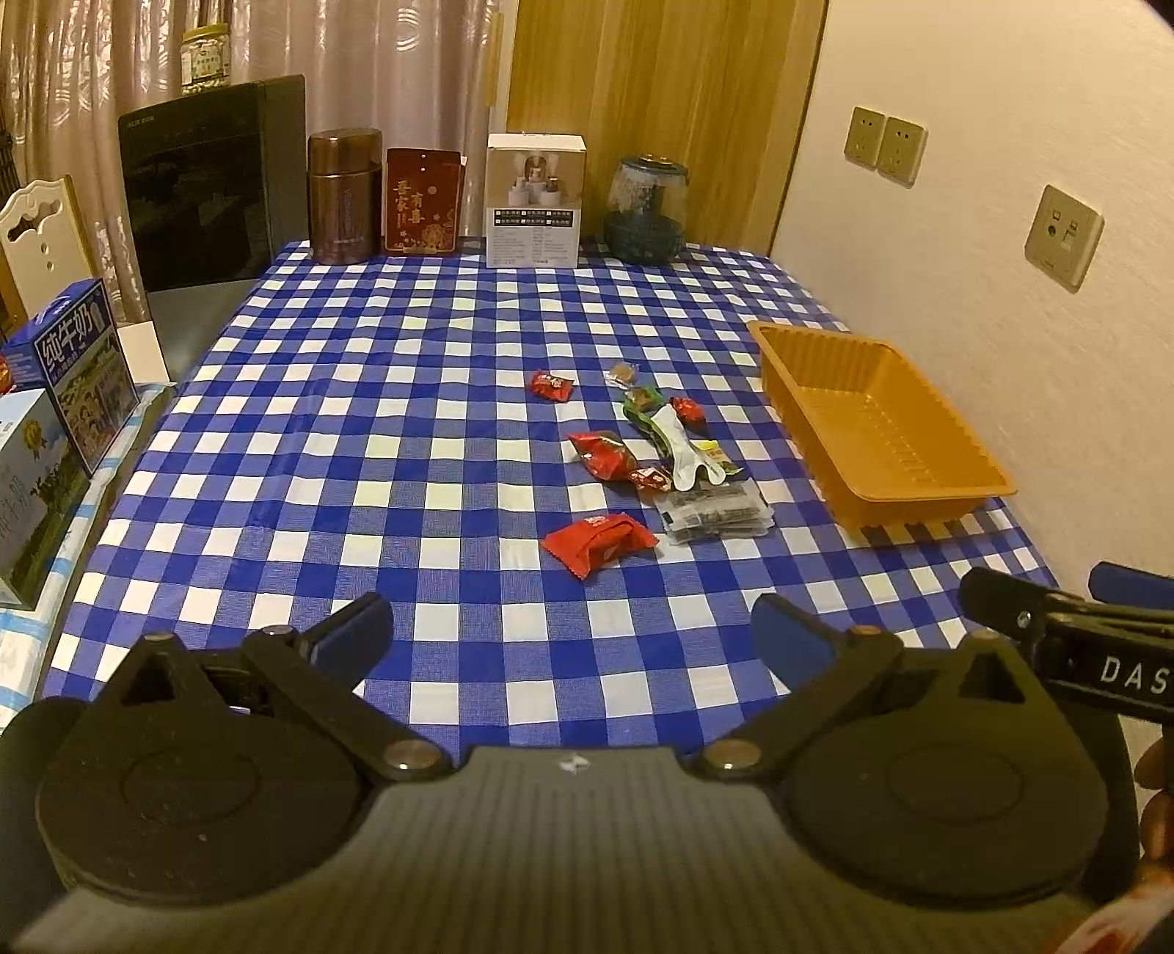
* **the red snack packet near (593, 541)_width:** 1.3 inches.
* **the red snack packet near (593, 541) max extent:** 2.4 inches.
* **farther item, the white box near (532, 170) vs the red snack packet near (593, 541):** The white box.
* **the orange tray observed depth:** 20.5 inches.
